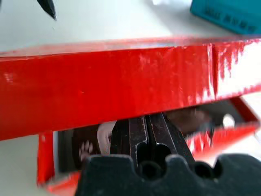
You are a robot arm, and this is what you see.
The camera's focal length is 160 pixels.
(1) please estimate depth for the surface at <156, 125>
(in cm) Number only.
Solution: 7.0
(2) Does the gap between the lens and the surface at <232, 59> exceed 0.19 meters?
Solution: No
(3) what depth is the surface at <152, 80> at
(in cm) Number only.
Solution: 7.3
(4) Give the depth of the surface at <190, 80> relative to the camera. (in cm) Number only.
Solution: 7.7
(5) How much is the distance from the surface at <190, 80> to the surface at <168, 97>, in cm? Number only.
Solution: 1.3
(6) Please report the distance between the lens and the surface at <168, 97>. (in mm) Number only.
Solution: 76
